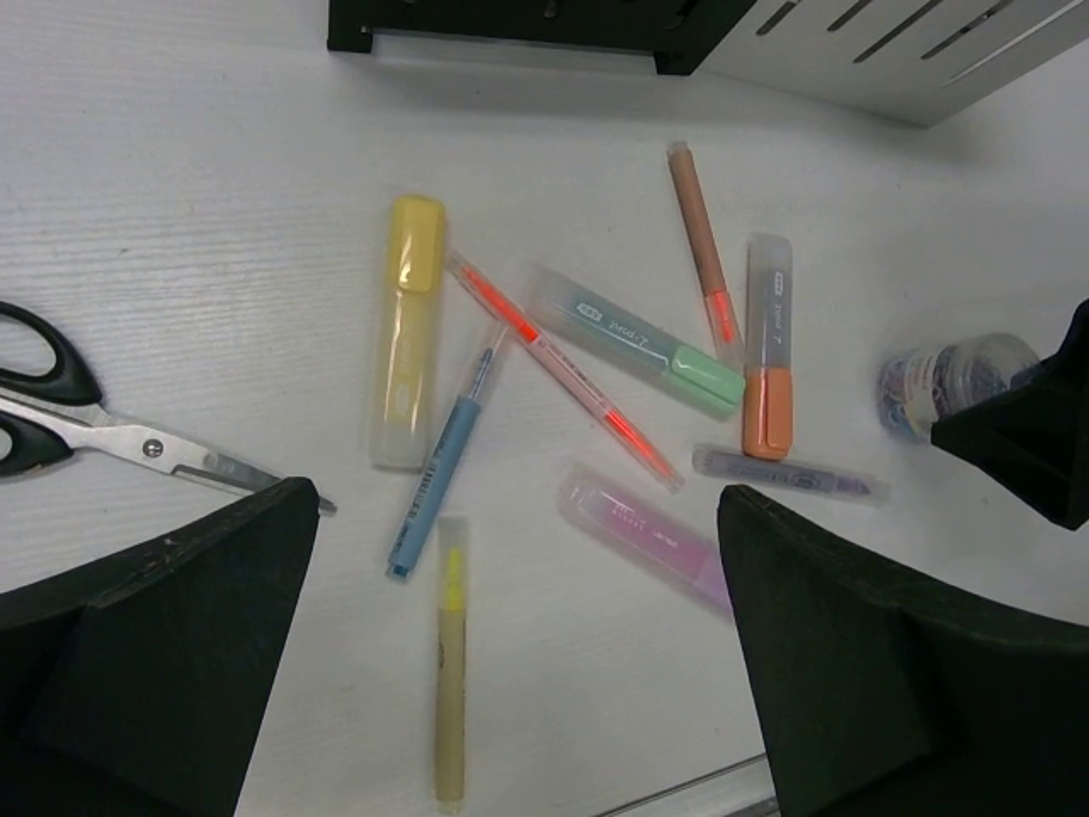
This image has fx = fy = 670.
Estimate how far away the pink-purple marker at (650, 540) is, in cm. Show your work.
Physical span ≈ 2.4 cm
Opposite edges: (640, 558), (666, 514)
Span in pixels = √((666 - 640)² + (558 - 514)²) = 51 px
Distance = focal length × physical span / span in pixels = 670 × 2.4 / 51 = 31.5 cm
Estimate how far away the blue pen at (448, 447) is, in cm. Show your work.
Physical span ≈ 11.9 cm
Opposite edges: (395, 575), (500, 324)
Span in pixels = √((500 - 395)² + (575 - 324)²) = 272 px
Distance = focal length × physical span / span in pixels = 670 × 11.9 / 272 = 29.3 cm
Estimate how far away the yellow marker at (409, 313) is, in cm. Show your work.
Physical span ≈ 11.4 cm
Opposite edges: (396, 466), (419, 198)
Span in pixels = √((419 - 396)² + (466 - 198)²) = 269 px
Distance = focal length × physical span / span in pixels = 670 × 11.4 / 269 = 28.4 cm
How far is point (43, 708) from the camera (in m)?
0.069
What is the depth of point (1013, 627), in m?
0.071
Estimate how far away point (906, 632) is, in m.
0.074
